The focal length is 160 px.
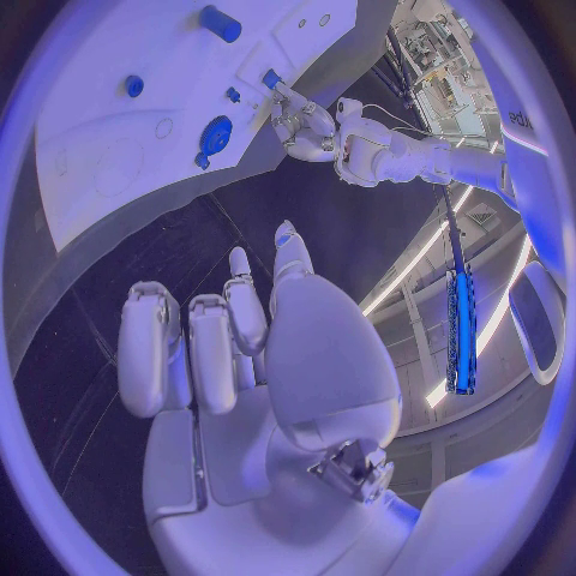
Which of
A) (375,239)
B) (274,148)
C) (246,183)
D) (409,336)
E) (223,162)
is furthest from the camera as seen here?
(409,336)

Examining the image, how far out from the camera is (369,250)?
116.4 centimetres

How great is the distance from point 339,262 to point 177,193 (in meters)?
1.118

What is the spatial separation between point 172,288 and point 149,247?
18.8 centimetres

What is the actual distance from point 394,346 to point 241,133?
3.086 meters

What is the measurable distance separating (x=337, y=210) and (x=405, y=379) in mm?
2590

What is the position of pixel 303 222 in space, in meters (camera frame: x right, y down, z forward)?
(0.131, -0.342, 1.029)

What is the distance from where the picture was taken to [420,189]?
0.994m

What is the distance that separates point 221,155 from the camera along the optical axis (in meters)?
0.284

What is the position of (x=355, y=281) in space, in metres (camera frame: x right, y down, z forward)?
(0.600, -0.040, 1.257)

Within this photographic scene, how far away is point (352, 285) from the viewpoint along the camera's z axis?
4.162 ft

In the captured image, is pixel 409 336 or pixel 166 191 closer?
pixel 166 191

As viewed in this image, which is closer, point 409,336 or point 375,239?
point 375,239

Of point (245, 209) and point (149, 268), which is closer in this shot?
point (149, 268)

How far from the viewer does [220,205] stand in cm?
86.9

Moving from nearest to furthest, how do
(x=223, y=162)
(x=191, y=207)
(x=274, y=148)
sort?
(x=223, y=162) → (x=274, y=148) → (x=191, y=207)

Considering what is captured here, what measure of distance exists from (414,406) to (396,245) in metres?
2.151

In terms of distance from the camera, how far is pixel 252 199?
91.2cm

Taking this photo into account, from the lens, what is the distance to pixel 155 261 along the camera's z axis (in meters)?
0.598

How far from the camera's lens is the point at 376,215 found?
1061 millimetres

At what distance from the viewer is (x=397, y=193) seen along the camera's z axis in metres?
1.006

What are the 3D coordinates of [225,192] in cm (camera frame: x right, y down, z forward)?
(-34.6, -45.3, 86.6)

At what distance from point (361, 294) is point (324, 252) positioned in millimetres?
487
